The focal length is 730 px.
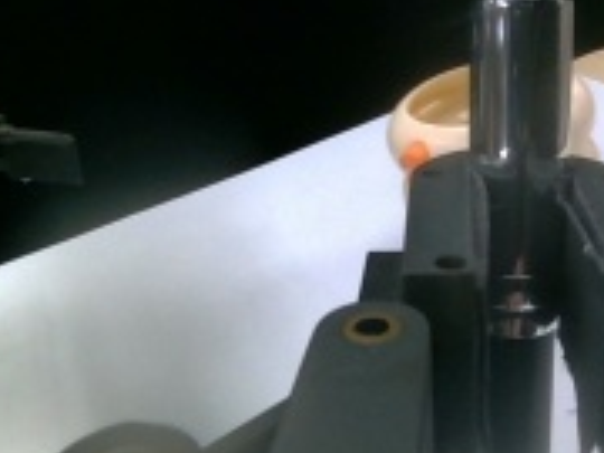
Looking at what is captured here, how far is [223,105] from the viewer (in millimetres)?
1009

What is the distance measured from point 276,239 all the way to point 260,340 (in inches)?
4.06

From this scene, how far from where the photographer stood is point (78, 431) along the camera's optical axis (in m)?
0.393

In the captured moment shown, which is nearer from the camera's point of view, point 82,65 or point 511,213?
point 511,213

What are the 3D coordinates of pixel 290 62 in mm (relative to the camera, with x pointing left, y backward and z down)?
(13, -1001, -224)

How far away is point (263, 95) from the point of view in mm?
1011

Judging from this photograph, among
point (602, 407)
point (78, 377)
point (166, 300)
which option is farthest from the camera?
point (166, 300)

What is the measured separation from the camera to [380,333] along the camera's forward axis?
0.068 m

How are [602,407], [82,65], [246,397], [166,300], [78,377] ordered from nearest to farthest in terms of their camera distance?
[602,407], [246,397], [78,377], [166,300], [82,65]

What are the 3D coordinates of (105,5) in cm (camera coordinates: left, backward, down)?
(23.7, -95.4, -27.7)

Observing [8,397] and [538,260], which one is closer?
[538,260]

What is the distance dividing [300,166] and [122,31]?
0.480m

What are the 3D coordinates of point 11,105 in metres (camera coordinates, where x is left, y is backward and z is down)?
(0.349, -0.981, -0.152)

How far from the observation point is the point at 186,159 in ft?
3.363

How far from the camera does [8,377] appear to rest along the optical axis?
461 millimetres

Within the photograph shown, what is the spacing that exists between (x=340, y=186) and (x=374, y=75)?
20.75 inches

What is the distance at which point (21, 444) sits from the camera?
0.399 metres

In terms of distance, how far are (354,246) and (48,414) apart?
184mm

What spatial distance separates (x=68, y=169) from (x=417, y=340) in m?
0.348

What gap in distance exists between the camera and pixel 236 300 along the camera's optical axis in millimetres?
449

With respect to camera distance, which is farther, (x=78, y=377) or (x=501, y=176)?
(x=78, y=377)

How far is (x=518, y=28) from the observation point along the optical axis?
0.250ft
